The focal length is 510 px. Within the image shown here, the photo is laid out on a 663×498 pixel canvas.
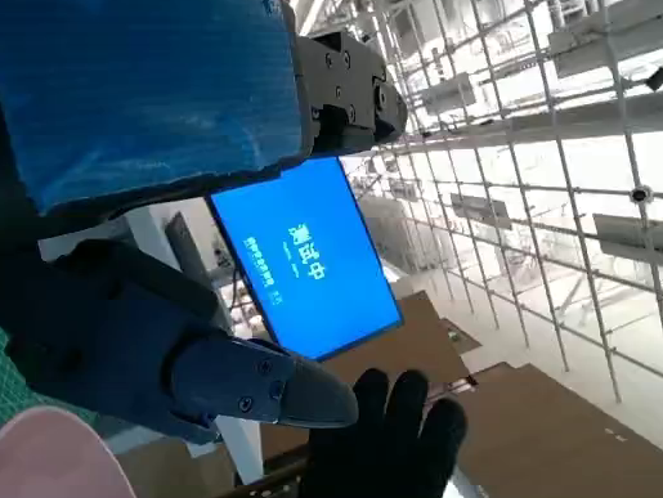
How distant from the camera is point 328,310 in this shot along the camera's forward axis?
130.5cm

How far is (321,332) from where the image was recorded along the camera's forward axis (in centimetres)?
130.4

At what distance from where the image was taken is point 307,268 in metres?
1.284

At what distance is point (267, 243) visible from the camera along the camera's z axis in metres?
1.255

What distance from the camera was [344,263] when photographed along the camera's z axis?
130.5cm

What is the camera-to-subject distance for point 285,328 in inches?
50.44

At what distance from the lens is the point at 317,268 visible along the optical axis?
129.0 cm

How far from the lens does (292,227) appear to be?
1.266 metres

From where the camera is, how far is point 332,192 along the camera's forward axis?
1283mm
